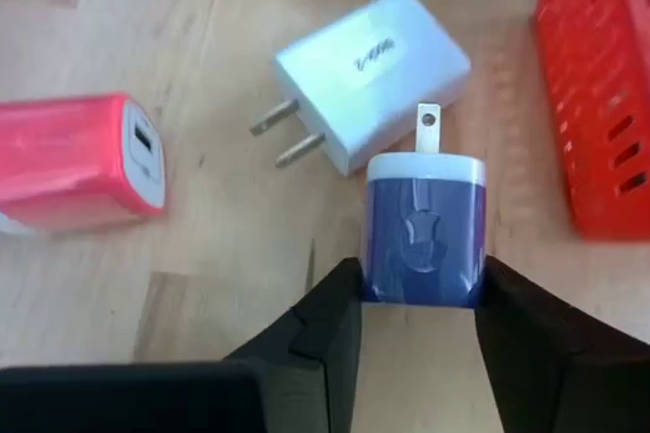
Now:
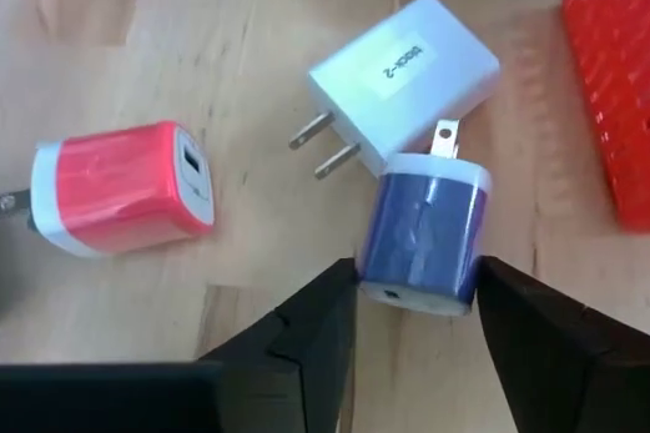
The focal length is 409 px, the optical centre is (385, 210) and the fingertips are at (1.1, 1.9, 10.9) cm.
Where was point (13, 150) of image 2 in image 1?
out of view
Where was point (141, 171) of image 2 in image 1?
[84, 146]
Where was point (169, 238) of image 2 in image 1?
[112, 220]
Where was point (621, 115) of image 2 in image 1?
[585, 126]
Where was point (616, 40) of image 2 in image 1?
[584, 54]
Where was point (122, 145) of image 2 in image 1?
[65, 115]
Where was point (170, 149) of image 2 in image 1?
[118, 123]
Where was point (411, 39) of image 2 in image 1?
[384, 32]
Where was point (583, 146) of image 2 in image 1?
[546, 154]
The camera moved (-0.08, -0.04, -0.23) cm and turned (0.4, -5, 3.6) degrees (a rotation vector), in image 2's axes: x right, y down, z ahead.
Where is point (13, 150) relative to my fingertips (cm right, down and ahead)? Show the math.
In image 1: out of view, so can't triangulate
Depth ~ 13.3 cm
Right of the camera ~ -12.3 cm
Down from the camera ~ -2.0 cm
Offset = (right, down, depth) - fingertips = (-12.3, -2.0, 13.3) - (1.1, 1.9, 10.9) = (-13.4, -3.9, 2.4) cm
Is that point where the fingertips would close? no
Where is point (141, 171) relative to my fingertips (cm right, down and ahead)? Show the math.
In image 1: (84, 146)
Lens distortion: small
Without the rotation = (84, 146) rotated by (-0.4, 5, -3.6) degrees = (133, 169)
Disparity in x = 133 - 141 = -8 px, too small to triangulate
Depth ~ 10.3 cm
Right of the camera = (x - centre x) * depth / focal length = (141 - 385) * 10.3 / 409 = -6.1 cm
Down from the camera = (y - centre y) * depth / focal length = (171 - 210) * 10.3 / 409 = -1.0 cm
Offset = (right, down, depth) - fingertips = (-6.1, -1.0, 10.3) - (1.1, 1.9, 10.9) = (-7.2, -2.9, -0.6) cm
Is that point where the fingertips would close? no
